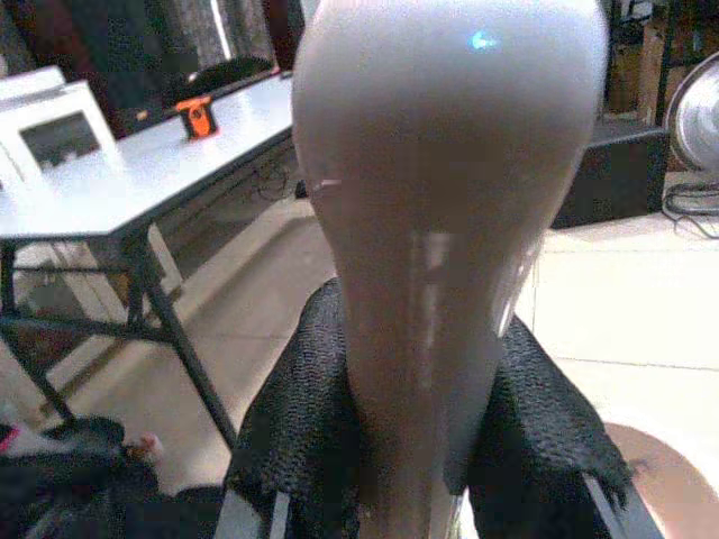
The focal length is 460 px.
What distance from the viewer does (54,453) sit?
85.7 cm

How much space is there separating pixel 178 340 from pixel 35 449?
389 millimetres

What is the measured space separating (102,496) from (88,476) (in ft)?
0.180

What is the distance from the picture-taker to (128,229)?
0.626 meters

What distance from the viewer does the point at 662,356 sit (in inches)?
41.11

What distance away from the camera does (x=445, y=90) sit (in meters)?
0.056

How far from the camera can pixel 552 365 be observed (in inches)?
2.79

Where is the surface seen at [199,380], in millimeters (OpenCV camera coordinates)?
(-289, 193, 820)

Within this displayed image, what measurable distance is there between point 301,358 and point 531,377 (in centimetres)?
3.3

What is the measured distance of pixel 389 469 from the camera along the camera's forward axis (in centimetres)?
6.5

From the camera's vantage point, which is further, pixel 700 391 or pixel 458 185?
pixel 700 391

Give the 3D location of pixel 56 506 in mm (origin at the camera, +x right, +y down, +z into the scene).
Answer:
(-531, 410, 804)

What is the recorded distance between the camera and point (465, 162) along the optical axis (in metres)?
0.058

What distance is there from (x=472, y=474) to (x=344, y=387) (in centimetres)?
2.3

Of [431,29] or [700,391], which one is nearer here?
[431,29]

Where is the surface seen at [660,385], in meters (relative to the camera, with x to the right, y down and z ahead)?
(0.640, 0.245, 0.982)

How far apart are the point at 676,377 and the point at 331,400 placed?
1.173 meters

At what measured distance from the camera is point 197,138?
106.8 cm

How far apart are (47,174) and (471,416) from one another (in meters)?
1.375

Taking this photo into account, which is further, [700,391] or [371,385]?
[700,391]

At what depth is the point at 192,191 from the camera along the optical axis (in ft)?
2.396
